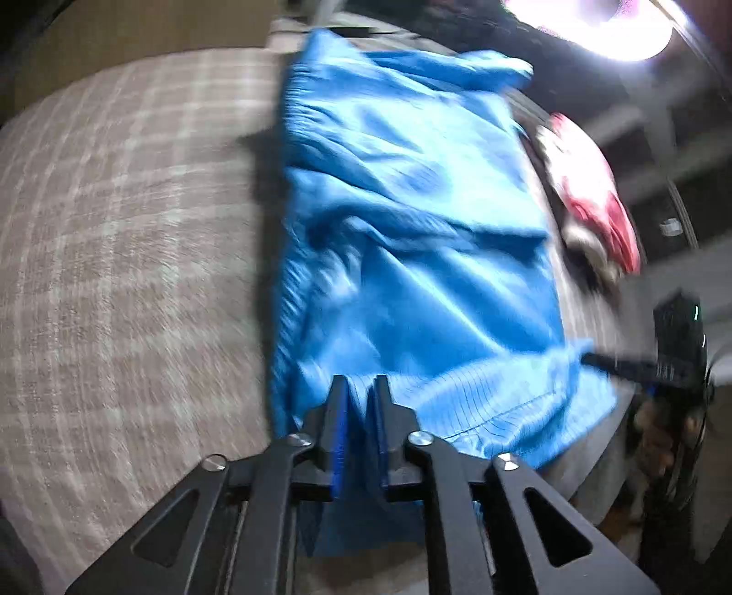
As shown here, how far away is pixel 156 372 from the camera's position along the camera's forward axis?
11.8cm

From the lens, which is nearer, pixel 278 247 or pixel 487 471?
pixel 487 471

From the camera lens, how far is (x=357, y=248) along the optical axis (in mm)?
163

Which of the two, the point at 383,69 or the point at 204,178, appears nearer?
the point at 204,178

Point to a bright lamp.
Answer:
[594, 23]

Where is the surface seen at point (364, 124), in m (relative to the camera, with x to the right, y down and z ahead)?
(0.000, -0.148, 0.192)

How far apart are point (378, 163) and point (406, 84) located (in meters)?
0.14

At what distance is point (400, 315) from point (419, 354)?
1.01 inches

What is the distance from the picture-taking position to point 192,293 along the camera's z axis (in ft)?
0.45

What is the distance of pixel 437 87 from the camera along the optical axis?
0.813 ft

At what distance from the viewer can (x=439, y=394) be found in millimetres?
135

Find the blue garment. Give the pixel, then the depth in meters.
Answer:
(411, 256), 0.180 meters

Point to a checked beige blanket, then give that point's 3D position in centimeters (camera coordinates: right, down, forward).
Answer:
[128, 256], at (-14.0, -3.1, 12.1)

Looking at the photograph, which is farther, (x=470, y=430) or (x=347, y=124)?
(x=347, y=124)

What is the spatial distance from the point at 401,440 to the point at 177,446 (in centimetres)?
12.2

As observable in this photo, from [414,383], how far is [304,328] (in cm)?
6.5

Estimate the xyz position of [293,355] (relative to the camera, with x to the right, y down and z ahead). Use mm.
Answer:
(-36, 24, 140)

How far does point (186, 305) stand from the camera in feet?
0.44

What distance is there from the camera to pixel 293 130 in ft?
0.53

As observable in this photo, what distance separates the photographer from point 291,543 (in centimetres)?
4.5
